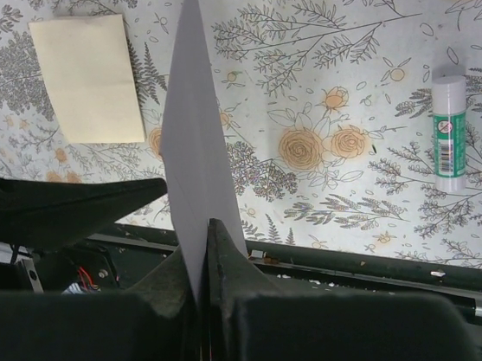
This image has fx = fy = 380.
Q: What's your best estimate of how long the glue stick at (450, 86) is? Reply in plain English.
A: Tip to tip, the glue stick at (450, 86) measures about 3.3 inches.
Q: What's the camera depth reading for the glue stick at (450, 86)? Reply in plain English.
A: Seen from the camera, the glue stick at (450, 86) lies at a depth of 9.6 inches.
